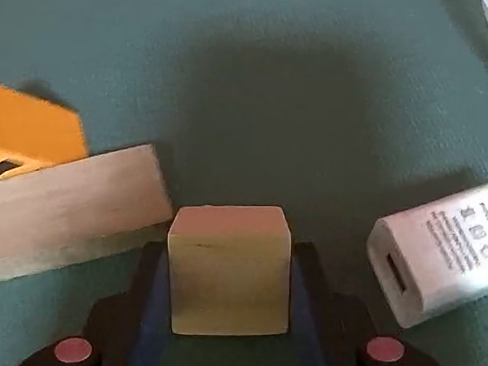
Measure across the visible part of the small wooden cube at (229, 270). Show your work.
True span ≈ 3.4 cm
Endpoints: (229, 206), (229, 336)
Span in pixels = 336 - 206 = 130 px
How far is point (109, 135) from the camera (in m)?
0.17
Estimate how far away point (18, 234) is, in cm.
12.4
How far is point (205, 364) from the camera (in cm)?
11.7
